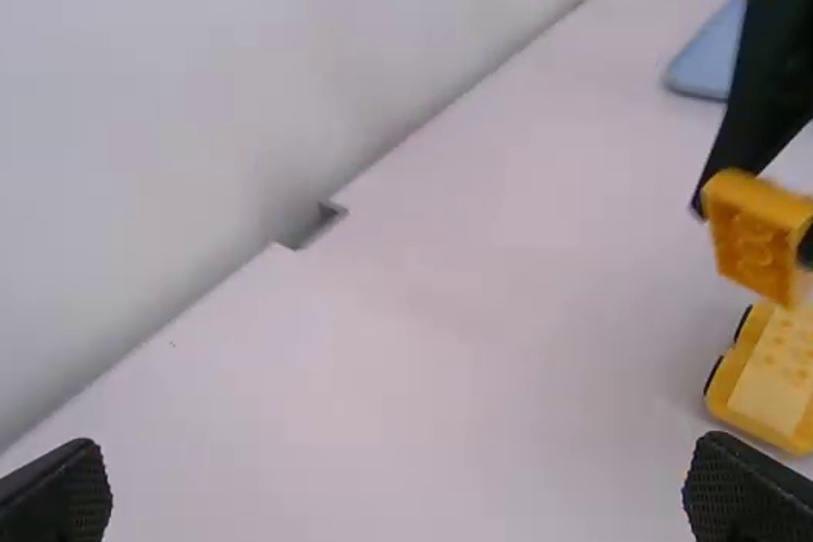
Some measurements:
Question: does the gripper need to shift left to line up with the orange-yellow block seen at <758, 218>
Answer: Nope.

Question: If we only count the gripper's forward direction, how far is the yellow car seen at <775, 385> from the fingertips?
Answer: 17.9 cm.

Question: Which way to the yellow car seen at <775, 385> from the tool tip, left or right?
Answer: I'm going with right.

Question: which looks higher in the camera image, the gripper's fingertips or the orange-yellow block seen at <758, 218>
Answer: The orange-yellow block seen at <758, 218> is higher in the camera image.

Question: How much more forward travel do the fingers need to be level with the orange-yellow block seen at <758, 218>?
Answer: About 10.5 cm along the axis.

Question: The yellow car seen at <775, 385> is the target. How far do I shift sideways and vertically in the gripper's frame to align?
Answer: It's 19.7 cm right and 12.7 cm down.

